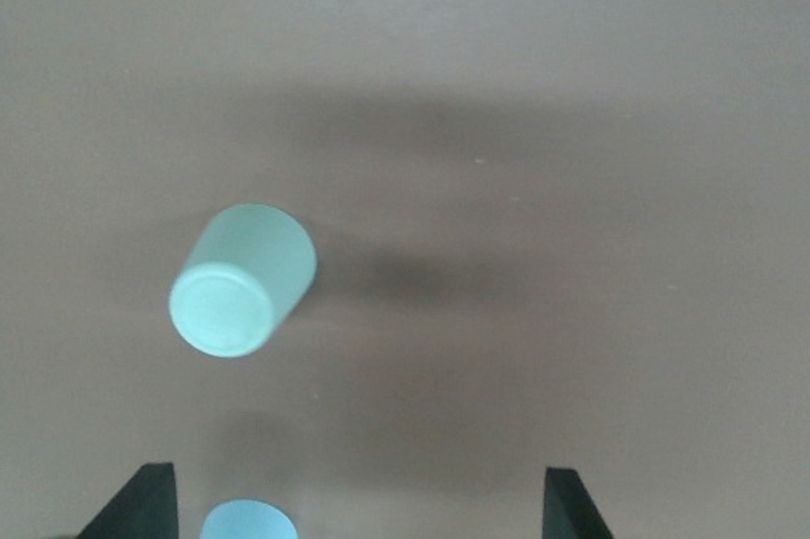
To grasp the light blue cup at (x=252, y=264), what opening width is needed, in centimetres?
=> ~6.5 centimeters.
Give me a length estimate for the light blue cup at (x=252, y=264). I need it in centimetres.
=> ~9.9 centimeters.
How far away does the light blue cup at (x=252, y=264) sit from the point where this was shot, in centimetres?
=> ~33.5 centimeters.
